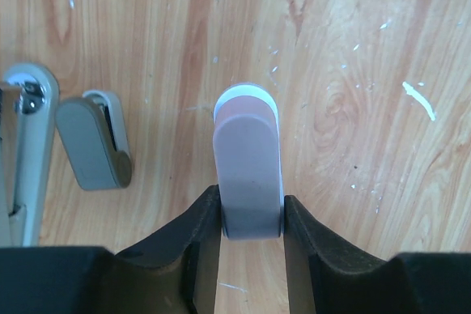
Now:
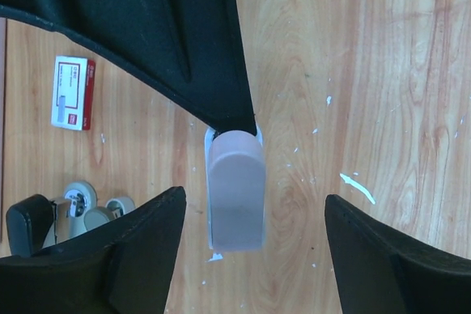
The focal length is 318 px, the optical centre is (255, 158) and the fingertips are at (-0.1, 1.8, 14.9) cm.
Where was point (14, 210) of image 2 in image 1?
out of view
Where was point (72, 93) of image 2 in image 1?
out of view
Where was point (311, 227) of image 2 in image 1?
[359, 143]
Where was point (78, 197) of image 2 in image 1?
[29, 86]
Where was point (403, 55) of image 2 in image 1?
out of view
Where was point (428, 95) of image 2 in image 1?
out of view
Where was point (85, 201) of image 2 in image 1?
[43, 92]
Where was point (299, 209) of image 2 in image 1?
[348, 121]
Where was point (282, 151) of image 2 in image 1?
[339, 48]
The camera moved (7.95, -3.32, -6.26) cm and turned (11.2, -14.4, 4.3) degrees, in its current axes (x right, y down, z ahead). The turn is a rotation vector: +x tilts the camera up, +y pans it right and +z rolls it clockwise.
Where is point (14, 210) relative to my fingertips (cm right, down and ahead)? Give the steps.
Same point in image 1: out of view, so can't triangulate
Estimated depth ≈ 25.7 cm
Right of the camera ≈ -19.8 cm
Down from the camera ≈ 4.3 cm
Offset = (right, down, depth) - fingertips = (-19.8, 4.3, 25.7) - (-0.1, 1.8, 14.9) = (-19.7, 2.5, 10.8) cm
Between the fingers? no
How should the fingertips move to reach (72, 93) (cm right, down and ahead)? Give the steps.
Same point in image 1: out of view, so can't triangulate
Estimated depth ≈ 30.2 cm
Right of the camera ≈ -17.6 cm
Down from the camera ≈ -6.2 cm
Offset = (right, down, depth) - fingertips = (-17.6, -6.2, 30.2) - (-0.1, 1.8, 14.9) = (-17.5, -8.0, 15.3) cm
Between the fingers? no
